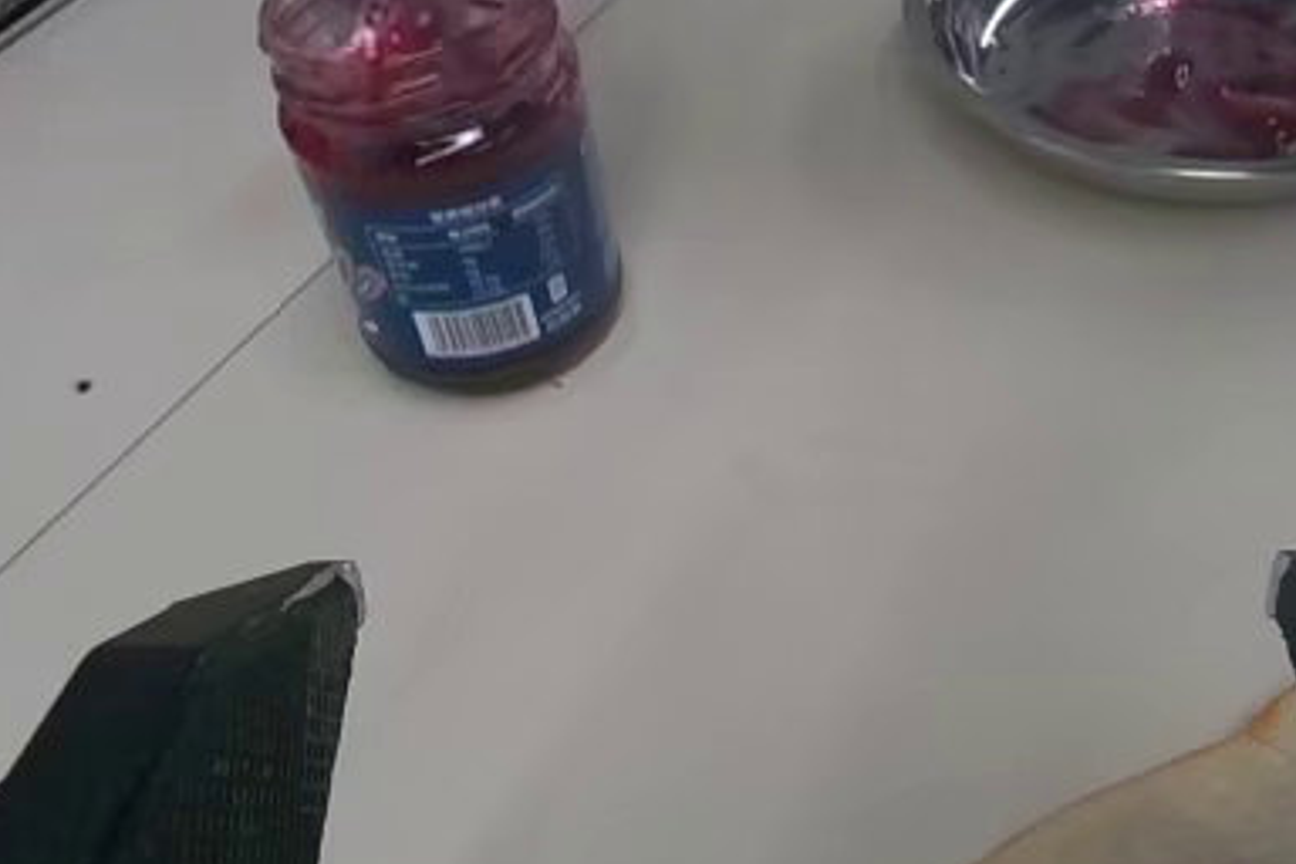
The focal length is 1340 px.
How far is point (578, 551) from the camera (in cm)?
25.0
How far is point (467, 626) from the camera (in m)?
0.242
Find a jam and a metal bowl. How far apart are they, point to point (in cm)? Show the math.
Jam: pixel (447, 156), depth ~ 23.3 cm
Metal bowl: pixel (1226, 25), depth ~ 32.6 cm
Gap across the image ~ 18.2 cm
Depth gap = 32.6 - 23.3 = 9.3 cm
Distance = sqrt(gap across the image**2 + depth gap**2) = sqrt(18.2**2 + 9.3**2) = 20.4 cm
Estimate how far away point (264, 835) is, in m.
0.081
